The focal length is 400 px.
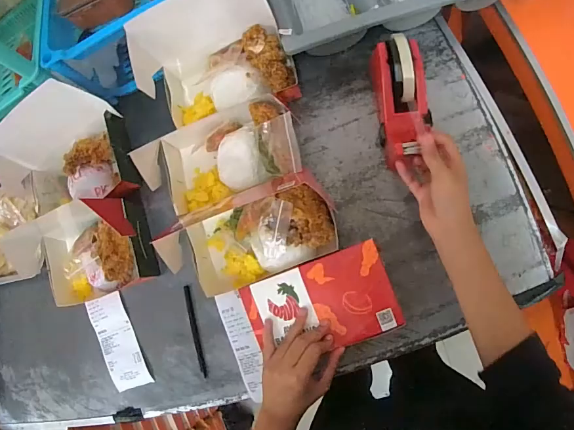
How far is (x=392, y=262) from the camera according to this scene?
1.708ft

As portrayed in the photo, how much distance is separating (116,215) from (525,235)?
0.543m

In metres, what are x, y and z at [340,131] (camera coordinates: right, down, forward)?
(0.074, -0.116, 0.549)

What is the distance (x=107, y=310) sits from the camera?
0.598 m

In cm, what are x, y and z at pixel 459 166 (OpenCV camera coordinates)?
(19.2, -5.3, 41.8)

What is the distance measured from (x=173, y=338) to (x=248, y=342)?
0.387 ft

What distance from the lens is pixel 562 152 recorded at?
0.499m

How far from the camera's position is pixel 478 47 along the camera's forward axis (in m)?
0.959

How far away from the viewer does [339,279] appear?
465 millimetres

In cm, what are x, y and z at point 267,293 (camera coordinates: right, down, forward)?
(-2.5, 9.5, 48.5)

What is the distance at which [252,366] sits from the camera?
21.18 inches

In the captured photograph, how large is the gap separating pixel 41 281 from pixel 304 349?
50.9 cm

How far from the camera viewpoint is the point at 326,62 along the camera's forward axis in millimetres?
567

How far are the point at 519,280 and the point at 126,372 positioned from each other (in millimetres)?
600

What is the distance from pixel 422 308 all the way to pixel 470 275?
12.5 cm

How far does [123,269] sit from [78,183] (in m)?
0.159

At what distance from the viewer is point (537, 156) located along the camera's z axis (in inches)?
37.28

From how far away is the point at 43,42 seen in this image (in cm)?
46.0
